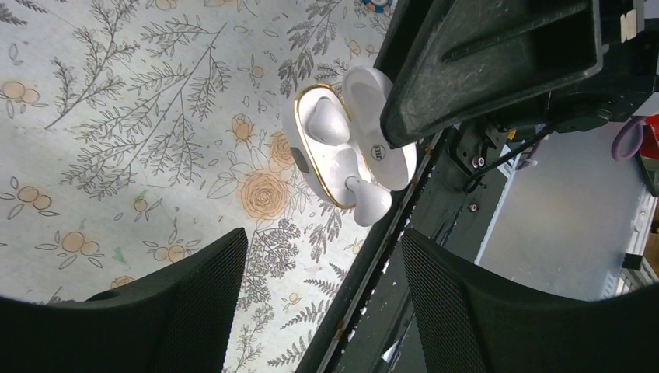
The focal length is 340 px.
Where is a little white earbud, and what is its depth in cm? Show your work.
Location: (371, 196)
Edge pixels: (365, 181), (376, 221)
Span in the image = √((376 − 365)² + (221 − 181)²) = 41 px
Physical span ≈ 1.7 cm
Depth = focal length × physical span ÷ span in the image = 340 × 1.7 ÷ 41 = 14.1 cm
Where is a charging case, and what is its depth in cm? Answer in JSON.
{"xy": [364, 158], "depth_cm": 14.5}
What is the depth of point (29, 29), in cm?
19.6
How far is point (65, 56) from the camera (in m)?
0.204
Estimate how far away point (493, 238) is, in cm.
42.0
